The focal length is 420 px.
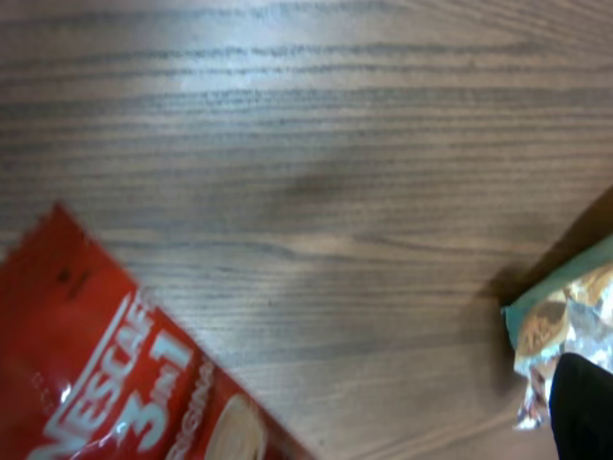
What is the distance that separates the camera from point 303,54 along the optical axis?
19.1 centimetres

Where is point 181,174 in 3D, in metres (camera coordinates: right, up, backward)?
(-0.056, 0.025, -0.192)

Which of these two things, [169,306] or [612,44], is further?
[612,44]

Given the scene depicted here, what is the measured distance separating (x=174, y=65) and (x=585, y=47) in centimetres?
23.8

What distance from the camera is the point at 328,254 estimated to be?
23.3cm

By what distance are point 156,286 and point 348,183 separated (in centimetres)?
11.0

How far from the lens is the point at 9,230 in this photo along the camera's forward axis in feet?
0.583

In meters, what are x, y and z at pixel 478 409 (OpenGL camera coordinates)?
(0.142, -0.148, -0.332)

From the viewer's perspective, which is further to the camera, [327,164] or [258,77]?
[327,164]

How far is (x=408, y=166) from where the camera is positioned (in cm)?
23.0

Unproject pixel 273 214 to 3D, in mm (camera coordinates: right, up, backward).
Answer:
(-16, 8, -214)

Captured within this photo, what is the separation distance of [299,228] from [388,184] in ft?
0.183

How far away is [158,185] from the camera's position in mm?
191

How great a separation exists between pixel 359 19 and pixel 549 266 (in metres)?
0.228

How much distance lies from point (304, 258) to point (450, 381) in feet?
0.547

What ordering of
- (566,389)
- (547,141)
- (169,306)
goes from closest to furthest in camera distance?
1. (566,389)
2. (169,306)
3. (547,141)

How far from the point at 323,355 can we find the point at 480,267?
12.1 cm

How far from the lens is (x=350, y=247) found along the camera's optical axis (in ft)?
0.775

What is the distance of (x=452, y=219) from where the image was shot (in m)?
0.253

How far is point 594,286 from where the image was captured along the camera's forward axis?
25.4 centimetres

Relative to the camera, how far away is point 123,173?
0.184 metres

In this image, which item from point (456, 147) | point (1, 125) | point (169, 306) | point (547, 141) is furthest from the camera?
point (547, 141)

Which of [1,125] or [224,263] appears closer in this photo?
[1,125]
